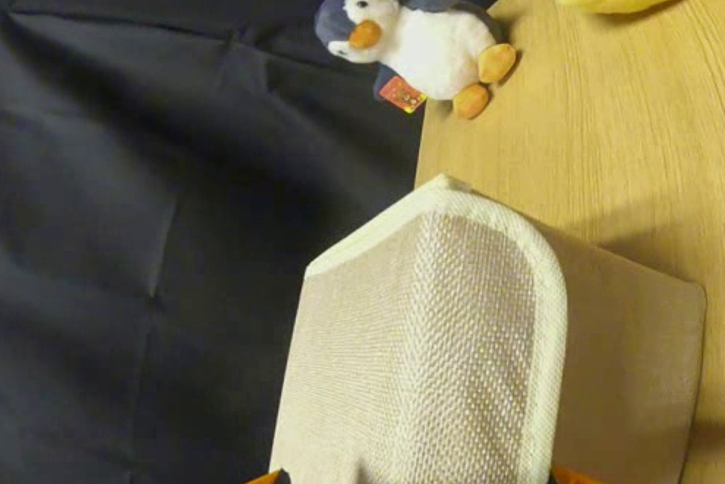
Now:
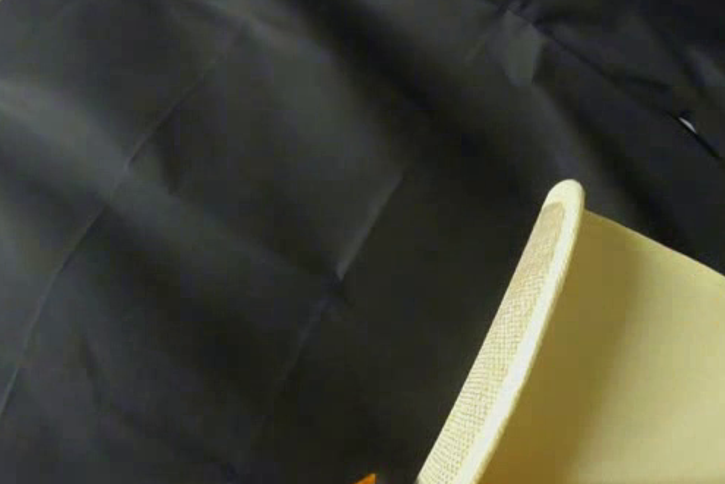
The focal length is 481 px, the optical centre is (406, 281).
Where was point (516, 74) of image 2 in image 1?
[254, 89]
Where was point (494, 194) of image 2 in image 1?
[248, 192]
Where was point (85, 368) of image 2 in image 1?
[7, 411]
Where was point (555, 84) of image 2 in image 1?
[287, 88]
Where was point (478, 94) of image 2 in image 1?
[219, 120]
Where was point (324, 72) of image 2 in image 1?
[100, 140]
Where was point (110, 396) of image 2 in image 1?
[30, 427]
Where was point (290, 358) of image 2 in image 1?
[137, 365]
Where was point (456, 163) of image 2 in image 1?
[217, 181]
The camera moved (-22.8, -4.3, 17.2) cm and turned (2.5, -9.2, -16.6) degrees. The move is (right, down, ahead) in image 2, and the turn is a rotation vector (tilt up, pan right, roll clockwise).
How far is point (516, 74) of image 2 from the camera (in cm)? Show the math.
Match in image 1: (254, 89)
Lens distortion: too large to triangulate
Estimated depth ≈ 69.4 cm
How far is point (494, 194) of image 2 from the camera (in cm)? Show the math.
Match in image 1: (248, 192)
Lens distortion: too large to triangulate
Estimated depth ≈ 74.7 cm
